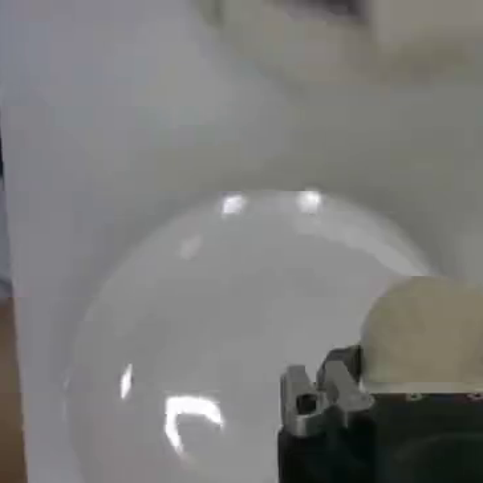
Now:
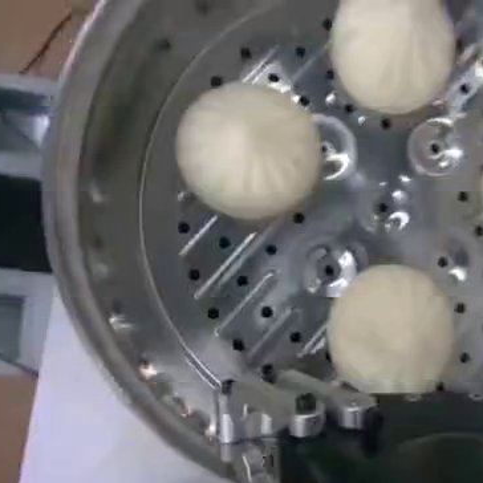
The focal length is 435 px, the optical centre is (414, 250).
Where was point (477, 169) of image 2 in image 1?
out of view
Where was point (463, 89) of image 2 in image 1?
out of view
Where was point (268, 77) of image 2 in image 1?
out of view
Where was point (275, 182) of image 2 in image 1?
out of view
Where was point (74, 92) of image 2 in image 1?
out of view
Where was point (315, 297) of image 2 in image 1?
out of view
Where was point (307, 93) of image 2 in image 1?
out of view
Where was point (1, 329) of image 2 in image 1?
out of view
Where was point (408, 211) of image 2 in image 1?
out of view
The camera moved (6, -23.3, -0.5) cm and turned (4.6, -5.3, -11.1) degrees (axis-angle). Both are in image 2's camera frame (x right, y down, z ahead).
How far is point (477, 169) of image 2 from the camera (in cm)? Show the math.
Match in image 1: out of view, so can't triangulate
Depth by eye ≈ 28.3 cm
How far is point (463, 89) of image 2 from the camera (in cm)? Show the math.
Match in image 1: out of view, so can't triangulate
Depth by eye ≈ 28.8 cm
